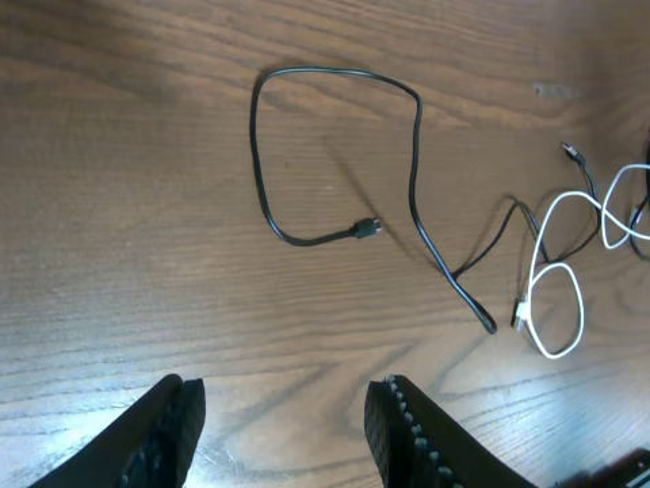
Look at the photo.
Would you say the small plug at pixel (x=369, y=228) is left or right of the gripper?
right
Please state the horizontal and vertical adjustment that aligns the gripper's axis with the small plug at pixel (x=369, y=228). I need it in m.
0.062 m right, 0.063 m down
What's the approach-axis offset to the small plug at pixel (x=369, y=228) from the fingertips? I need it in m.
about 0.234 m
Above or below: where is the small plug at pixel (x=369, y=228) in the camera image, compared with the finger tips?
above
